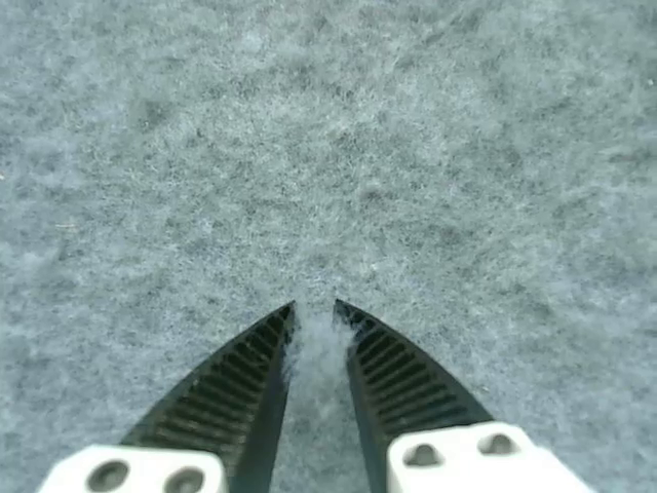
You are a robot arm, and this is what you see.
- So how far away from us is the spot at pixel (341, 188) in this picture? Answer in inches. Just the number.
= 5.4
- How far is the spot at pixel (382, 226) from where the picture was taken? Answer in inches. Just the number.
= 5.4
- Depth estimate for the spot at pixel (640, 114), please. Answer in inches. Just the number.
= 5.4
- What's the camera's distance to the spot at pixel (533, 264)? Answer in inches. Just the number.
= 5.3
